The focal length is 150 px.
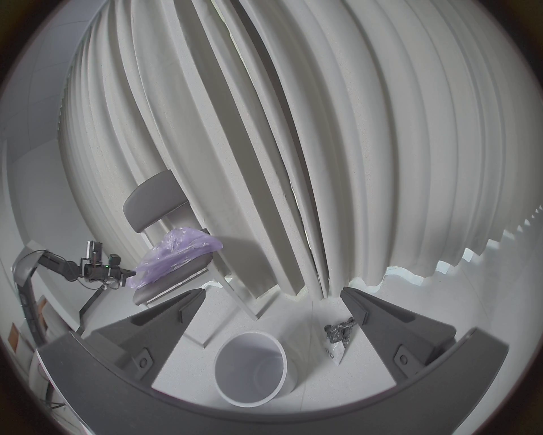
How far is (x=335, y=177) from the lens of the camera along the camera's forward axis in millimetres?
374

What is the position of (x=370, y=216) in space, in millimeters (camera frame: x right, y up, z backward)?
(315, 6, -412)

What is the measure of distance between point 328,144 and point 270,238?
34.6 cm

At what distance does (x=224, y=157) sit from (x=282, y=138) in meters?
0.220

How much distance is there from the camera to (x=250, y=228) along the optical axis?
24.05 inches

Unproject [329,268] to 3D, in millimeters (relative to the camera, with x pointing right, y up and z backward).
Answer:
(211, -182, -496)

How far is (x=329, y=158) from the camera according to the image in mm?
350

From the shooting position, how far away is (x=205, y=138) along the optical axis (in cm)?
44.6

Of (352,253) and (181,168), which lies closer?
(181,168)

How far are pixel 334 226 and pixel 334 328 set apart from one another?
344mm

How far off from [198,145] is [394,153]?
0.628 m

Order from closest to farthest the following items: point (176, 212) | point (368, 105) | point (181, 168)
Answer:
point (368, 105)
point (181, 168)
point (176, 212)

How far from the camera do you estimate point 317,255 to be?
1.543 ft

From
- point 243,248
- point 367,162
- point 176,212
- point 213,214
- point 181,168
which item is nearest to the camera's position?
point 367,162

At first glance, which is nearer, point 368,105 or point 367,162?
point 368,105

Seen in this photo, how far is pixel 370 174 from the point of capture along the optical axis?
34.7 cm

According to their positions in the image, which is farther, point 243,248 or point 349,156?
point 243,248

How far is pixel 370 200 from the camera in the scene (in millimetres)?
386

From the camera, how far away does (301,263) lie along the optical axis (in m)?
0.504

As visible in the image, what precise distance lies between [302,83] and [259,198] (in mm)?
336

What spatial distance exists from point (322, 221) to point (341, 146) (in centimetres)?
22.6

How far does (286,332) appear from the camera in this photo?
0.544m

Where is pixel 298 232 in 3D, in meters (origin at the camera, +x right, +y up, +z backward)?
(0.080, -0.042, -0.435)
